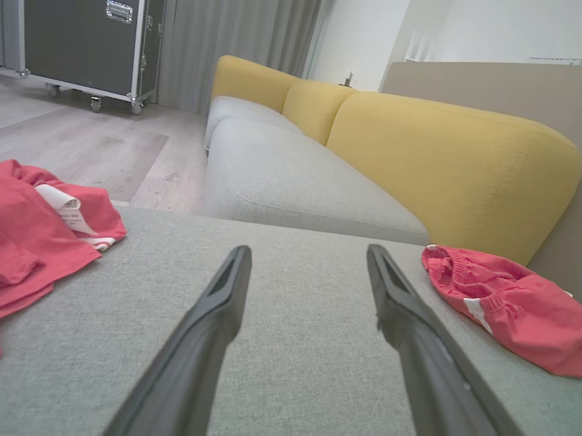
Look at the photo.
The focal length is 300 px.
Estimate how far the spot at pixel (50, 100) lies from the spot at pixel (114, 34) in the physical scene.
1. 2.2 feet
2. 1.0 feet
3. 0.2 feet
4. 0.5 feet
1
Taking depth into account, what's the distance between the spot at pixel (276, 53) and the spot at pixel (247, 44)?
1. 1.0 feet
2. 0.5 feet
1
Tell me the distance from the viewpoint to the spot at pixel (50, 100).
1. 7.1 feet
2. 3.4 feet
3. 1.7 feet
1
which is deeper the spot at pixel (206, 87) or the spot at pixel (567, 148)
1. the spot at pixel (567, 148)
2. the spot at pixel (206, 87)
2
